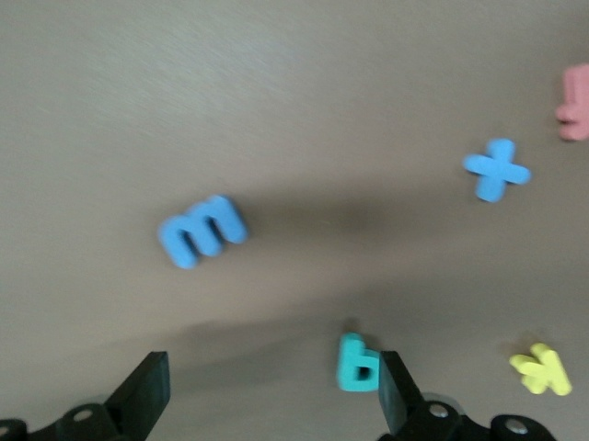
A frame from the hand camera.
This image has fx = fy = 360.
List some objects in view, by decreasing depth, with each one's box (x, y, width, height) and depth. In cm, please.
1. teal letter b: [337, 333, 42, 59]; 19.7 cm
2. blue plus sign: [463, 139, 68, 63]; 17.0 cm
3. blue letter m: [158, 196, 90, 73]; 16.7 cm

